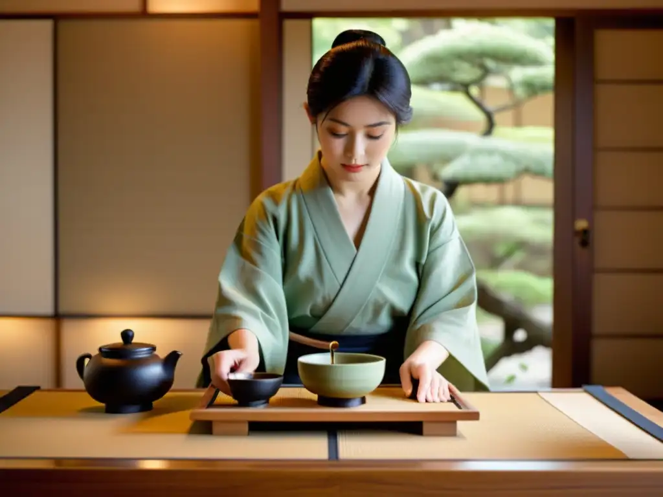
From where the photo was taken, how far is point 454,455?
4.76 ft

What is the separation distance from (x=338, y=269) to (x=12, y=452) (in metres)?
0.95

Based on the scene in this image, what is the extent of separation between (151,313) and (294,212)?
2.62 meters

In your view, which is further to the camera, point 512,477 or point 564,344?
point 564,344

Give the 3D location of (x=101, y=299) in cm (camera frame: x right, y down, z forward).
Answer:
(-134, 30, 456)

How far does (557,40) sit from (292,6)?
1.53 m

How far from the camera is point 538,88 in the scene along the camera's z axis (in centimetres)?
487

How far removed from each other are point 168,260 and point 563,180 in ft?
7.69

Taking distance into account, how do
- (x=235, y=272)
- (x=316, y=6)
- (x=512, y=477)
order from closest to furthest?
1. (x=512, y=477)
2. (x=235, y=272)
3. (x=316, y=6)

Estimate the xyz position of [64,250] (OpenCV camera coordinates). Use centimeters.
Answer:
(-156, 1, 458)

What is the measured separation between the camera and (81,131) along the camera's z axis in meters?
4.54

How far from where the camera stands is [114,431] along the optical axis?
1.62m

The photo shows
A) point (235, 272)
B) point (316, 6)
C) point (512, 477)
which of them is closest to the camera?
point (512, 477)

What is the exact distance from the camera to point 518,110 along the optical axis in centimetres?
491

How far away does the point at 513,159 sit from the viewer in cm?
486

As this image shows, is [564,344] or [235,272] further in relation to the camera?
[564,344]

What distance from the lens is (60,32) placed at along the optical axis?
4492mm

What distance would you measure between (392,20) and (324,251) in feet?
10.2

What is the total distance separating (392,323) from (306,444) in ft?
2.34

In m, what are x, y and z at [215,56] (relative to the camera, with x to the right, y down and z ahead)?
(-0.66, -1.10, 4.47)

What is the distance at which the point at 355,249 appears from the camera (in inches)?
83.6

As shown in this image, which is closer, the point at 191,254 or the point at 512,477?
the point at 512,477

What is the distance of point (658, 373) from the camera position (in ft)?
14.7
